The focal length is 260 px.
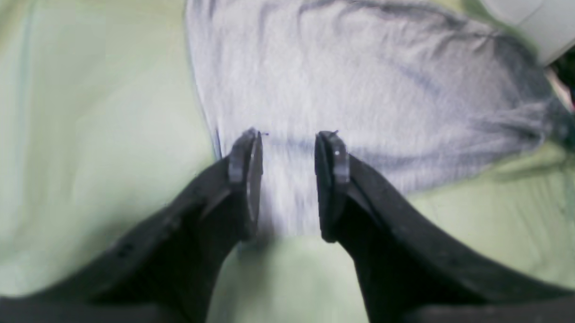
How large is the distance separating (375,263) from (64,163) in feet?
0.69

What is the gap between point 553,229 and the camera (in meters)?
0.30

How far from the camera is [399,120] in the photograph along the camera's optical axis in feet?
1.00

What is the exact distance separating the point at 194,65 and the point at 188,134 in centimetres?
7.5

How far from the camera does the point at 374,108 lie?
11.92 inches

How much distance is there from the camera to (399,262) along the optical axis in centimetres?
6.0

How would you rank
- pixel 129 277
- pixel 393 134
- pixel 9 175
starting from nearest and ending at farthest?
pixel 129 277 → pixel 9 175 → pixel 393 134

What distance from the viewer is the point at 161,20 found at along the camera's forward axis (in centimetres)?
25.6

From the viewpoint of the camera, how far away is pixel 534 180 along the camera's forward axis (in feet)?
1.08

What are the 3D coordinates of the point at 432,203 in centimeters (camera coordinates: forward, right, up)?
(26.8, 15.4, -4.4)

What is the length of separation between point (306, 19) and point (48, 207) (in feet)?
1.07

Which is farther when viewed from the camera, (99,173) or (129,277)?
(99,173)

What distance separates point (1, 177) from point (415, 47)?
467 mm

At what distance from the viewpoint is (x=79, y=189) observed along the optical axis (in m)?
0.17

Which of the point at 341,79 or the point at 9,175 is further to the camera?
the point at 341,79

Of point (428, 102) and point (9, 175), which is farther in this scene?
point (428, 102)

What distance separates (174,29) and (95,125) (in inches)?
4.94

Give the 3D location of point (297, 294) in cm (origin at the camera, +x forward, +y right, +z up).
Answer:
(19.3, 0.8, -10.2)

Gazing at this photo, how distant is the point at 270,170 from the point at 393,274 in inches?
6.79

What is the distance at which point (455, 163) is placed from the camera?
29.7 cm

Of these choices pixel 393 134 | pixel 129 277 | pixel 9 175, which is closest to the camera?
pixel 129 277

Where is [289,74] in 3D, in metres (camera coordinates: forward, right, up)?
(0.285, 0.002, 0.096)

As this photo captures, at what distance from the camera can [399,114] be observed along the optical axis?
308 mm
